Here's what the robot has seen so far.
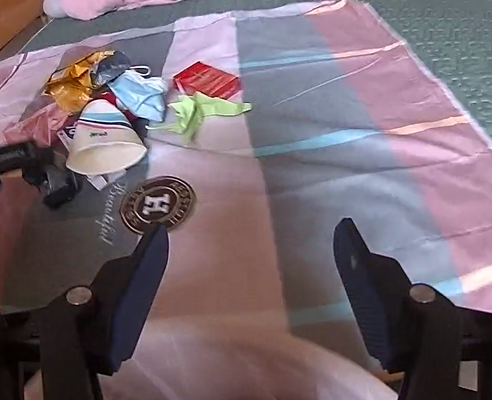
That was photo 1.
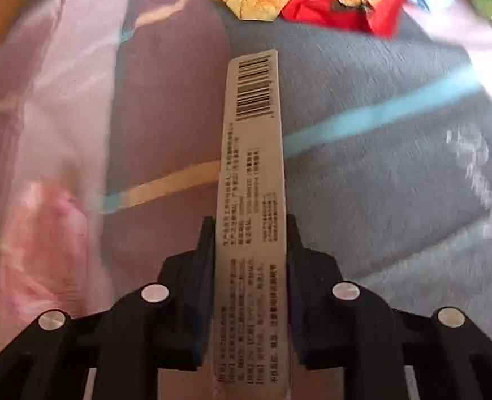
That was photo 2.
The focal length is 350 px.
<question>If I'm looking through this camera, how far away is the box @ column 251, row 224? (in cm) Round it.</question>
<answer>Around 12 cm</answer>
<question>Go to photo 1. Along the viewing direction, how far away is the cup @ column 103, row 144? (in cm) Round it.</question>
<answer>Around 35 cm</answer>
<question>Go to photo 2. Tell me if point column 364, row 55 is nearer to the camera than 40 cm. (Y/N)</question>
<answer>Y</answer>
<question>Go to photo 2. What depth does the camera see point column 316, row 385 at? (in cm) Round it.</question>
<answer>Around 15 cm</answer>
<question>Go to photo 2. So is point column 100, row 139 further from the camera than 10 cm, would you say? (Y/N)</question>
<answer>Y</answer>
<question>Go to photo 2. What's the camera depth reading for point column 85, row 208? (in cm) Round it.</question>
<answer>Around 25 cm</answer>
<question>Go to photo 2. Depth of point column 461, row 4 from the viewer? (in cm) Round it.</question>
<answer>Around 21 cm</answer>
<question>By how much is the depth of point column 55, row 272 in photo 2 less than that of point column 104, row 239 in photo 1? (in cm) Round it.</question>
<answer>13 cm</answer>
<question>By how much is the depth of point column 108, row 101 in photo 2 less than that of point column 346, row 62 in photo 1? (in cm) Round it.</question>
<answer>20 cm</answer>
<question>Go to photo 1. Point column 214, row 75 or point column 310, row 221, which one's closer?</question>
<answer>Point column 310, row 221</answer>
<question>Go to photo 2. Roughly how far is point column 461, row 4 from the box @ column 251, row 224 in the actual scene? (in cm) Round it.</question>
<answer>Around 25 cm</answer>
